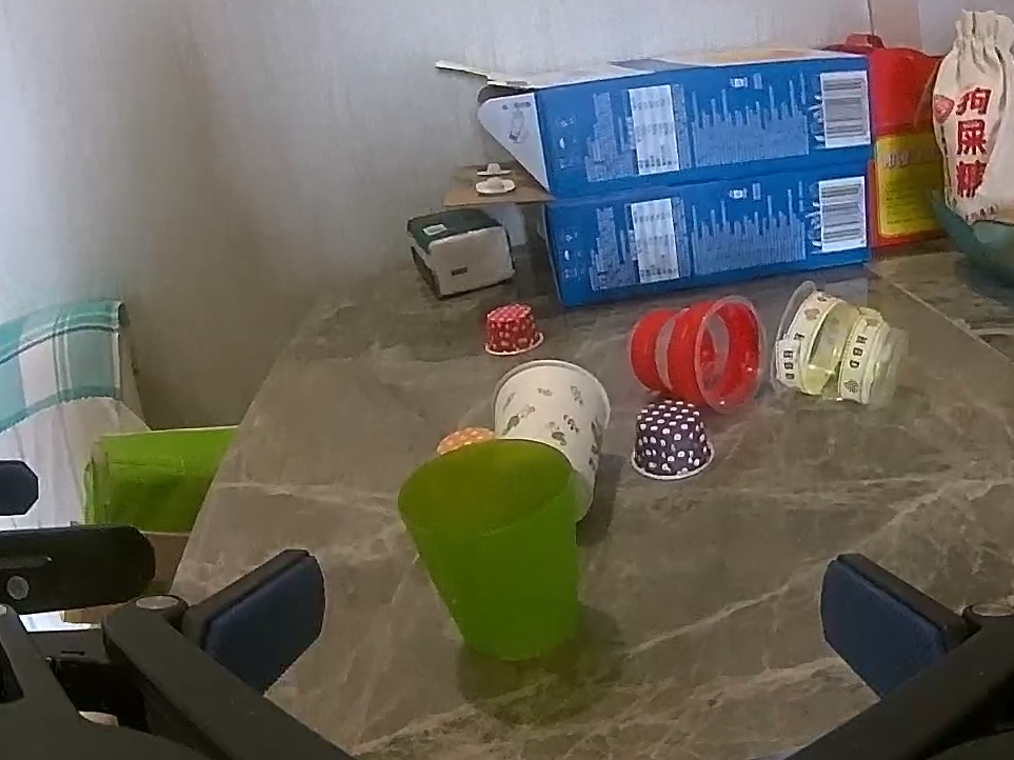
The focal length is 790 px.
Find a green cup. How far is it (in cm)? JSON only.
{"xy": [498, 594], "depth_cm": 31.7}
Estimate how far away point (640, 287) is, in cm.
73.6
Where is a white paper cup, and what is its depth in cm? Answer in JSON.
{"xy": [557, 404], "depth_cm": 43.7}
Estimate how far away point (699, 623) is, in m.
0.347
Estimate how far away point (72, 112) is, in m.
0.821
